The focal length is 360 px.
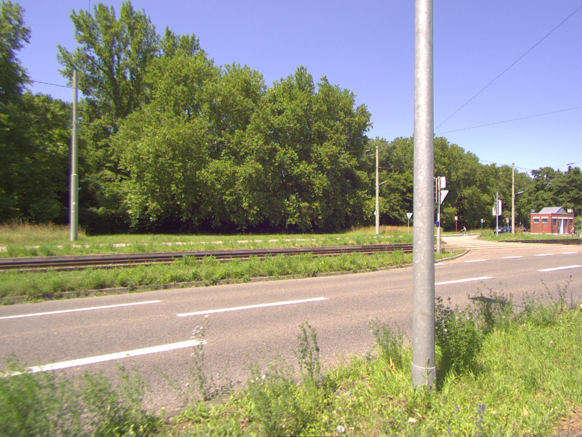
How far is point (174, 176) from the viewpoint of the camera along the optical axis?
118 ft

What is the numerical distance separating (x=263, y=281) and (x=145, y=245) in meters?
9.99

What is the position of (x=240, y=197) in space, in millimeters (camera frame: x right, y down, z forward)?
(-5382, -2140, 39268)

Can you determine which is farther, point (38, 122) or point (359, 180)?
point (359, 180)

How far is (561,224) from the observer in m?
58.1

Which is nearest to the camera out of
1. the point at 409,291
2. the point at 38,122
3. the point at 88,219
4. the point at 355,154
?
the point at 409,291

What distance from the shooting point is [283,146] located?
4489 centimetres

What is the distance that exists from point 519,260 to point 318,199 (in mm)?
32451

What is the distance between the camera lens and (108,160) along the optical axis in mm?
47147

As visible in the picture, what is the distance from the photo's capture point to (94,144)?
4911 cm

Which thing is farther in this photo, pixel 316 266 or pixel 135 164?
pixel 135 164

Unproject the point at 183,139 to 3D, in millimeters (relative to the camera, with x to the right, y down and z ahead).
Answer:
(-10672, -7543, 36113)

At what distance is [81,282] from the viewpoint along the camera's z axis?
866 cm

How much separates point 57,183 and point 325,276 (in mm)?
32912

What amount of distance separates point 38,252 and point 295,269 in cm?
1097

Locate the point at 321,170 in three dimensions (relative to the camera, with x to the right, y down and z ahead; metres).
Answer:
(3.93, -5.94, 46.07)

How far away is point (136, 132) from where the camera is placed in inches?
1713

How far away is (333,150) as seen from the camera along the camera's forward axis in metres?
45.2

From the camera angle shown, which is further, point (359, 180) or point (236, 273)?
point (359, 180)

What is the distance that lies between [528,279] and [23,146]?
39.8 metres

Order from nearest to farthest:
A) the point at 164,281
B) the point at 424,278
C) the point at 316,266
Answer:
the point at 424,278
the point at 164,281
the point at 316,266

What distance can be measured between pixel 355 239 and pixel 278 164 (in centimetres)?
2318

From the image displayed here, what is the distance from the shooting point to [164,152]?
34778mm
